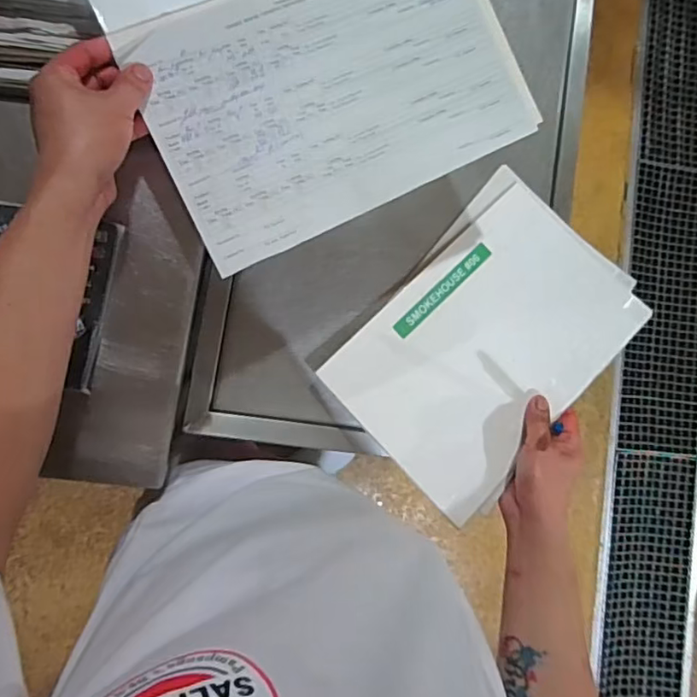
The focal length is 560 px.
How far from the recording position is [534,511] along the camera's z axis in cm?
56.6

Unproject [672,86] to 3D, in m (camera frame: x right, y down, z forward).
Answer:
(1.005, -0.823, 1.664)

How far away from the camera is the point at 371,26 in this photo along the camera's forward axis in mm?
483

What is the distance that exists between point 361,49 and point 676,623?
1886 mm

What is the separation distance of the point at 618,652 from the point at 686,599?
258 millimetres

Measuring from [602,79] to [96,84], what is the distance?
1.665m

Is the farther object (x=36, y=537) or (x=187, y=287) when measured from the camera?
(x=36, y=537)

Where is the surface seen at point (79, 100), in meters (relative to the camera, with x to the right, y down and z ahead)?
(-0.199, -0.184, 0.383)

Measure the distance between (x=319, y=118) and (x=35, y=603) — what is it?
1388 millimetres

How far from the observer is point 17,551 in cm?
134.8

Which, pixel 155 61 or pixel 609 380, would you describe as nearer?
pixel 155 61

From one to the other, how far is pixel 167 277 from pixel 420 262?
0.930ft

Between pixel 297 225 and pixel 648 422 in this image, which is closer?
pixel 297 225

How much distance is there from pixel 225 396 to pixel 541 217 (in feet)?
1.393

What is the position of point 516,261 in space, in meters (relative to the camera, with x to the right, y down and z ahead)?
(0.196, -0.107, 0.653)

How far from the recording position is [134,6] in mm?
428

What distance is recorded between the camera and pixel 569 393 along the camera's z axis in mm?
634

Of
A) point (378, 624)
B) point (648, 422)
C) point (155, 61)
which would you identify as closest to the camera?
point (378, 624)

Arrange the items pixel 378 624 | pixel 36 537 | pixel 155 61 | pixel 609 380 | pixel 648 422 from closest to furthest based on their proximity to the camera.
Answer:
pixel 378 624, pixel 155 61, pixel 36 537, pixel 609 380, pixel 648 422

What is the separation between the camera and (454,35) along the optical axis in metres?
0.498

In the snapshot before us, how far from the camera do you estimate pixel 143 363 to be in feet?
1.649

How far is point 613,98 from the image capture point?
5.281ft

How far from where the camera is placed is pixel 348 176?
0.490 metres
